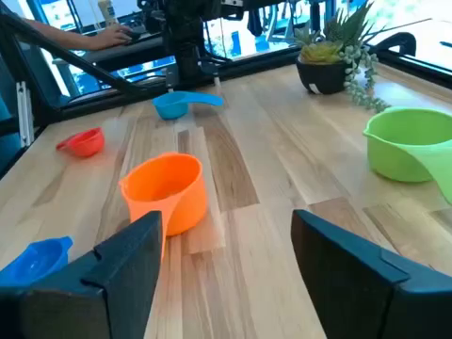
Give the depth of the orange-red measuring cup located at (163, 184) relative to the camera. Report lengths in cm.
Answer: Approx. 34.0 centimeters.
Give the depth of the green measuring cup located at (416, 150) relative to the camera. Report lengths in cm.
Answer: Approx. 26.5 centimeters.
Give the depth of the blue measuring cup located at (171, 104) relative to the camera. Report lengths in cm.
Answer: Approx. 55.9 centimeters.
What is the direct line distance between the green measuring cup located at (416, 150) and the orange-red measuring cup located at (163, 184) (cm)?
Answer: Approx. 24.5 centimeters.
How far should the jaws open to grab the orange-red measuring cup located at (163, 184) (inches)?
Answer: Approx. 3.0 inches.
